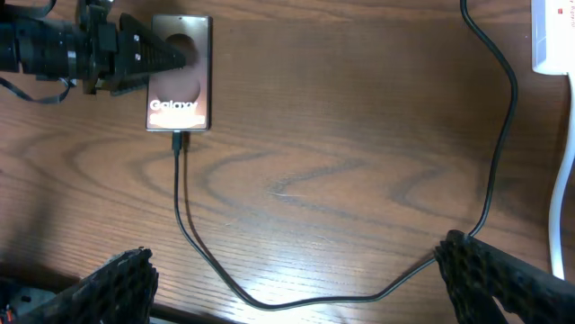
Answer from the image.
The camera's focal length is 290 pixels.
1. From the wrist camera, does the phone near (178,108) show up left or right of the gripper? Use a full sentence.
The side of the gripper that the phone near (178,108) is on is the left.
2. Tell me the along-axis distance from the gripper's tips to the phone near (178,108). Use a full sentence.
Projected onto the approach axis, the distance from the fingertips to the phone near (178,108) comes to 30.4 cm.
